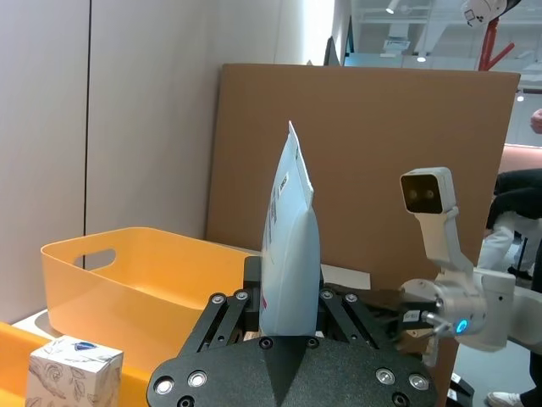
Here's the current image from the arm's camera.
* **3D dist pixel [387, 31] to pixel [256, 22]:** 334 centimetres
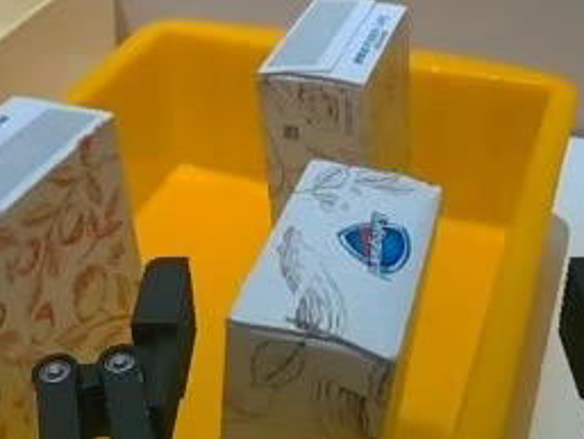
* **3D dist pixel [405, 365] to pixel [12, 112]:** 13 centimetres
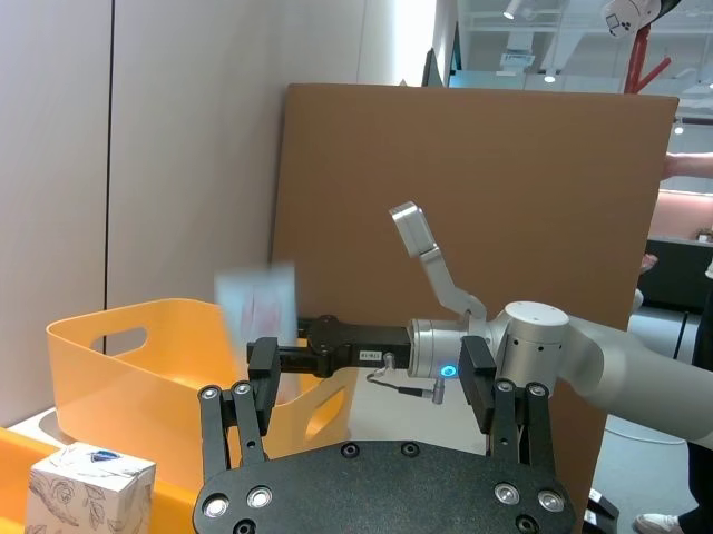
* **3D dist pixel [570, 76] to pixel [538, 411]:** 433 centimetres
